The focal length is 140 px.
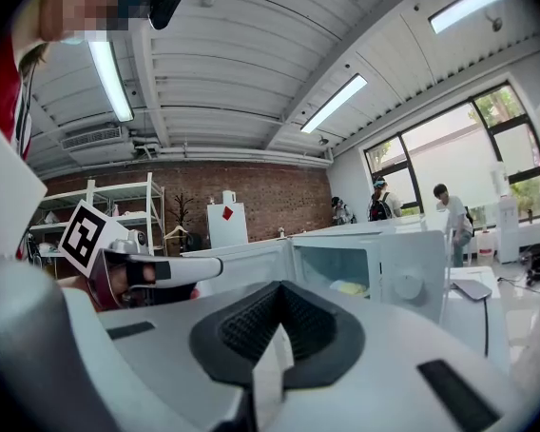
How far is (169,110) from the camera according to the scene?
1270 millimetres

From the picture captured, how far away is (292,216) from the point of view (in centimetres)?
282.9

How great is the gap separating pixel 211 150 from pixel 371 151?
3052 millimetres

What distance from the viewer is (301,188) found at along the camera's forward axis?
3007mm

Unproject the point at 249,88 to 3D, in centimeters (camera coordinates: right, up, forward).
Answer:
(-27.6, 153.2, 138.3)

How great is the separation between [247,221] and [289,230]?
2.740 ft

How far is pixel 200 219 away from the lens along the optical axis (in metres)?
2.205

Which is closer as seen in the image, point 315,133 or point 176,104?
point 176,104

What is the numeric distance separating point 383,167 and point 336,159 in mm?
1104

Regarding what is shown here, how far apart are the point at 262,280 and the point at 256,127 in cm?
241.2

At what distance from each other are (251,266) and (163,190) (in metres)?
2.325

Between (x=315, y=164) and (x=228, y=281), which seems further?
(x=315, y=164)

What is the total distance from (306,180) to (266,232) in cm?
149.4

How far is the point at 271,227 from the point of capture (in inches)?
104.19

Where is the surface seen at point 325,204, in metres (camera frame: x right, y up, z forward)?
(1.289, 0.273, 3.167)

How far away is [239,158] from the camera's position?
7.822 ft

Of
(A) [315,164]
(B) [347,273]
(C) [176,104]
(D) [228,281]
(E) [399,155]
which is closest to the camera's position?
(D) [228,281]

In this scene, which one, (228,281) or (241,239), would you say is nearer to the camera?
(228,281)

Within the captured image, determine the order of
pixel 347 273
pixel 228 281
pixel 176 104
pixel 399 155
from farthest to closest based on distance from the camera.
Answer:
1. pixel 399 155
2. pixel 176 104
3. pixel 347 273
4. pixel 228 281

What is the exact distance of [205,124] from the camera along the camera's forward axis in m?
1.880

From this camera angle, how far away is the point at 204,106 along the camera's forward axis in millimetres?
1531

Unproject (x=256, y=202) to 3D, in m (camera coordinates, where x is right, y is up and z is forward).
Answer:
(-0.254, 0.252, 2.609)

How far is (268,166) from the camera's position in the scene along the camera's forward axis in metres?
2.803
